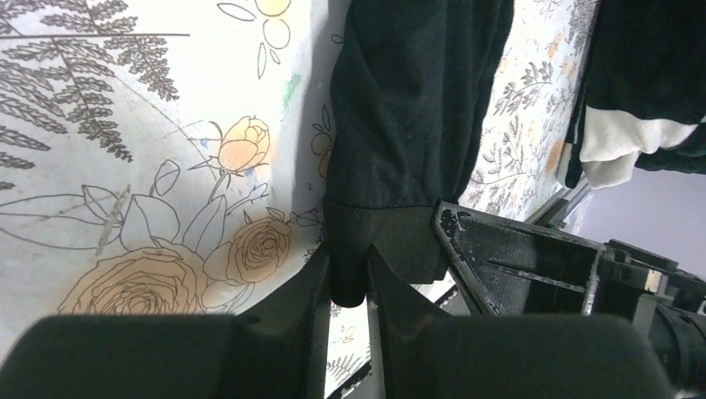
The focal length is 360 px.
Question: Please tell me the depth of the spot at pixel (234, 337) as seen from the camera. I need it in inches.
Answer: Approximately 1.4 inches.

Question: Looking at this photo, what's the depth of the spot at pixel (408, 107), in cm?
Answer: It's roughly 13.7 centimeters from the lens.

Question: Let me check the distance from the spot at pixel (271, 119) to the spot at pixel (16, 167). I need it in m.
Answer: Approximately 0.064 meters.

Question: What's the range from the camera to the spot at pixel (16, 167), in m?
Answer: Its depth is about 0.074 meters.

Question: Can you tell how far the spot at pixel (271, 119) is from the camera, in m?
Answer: Somewhere near 0.116 meters.

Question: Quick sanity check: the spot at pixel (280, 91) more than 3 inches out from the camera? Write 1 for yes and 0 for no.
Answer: 1

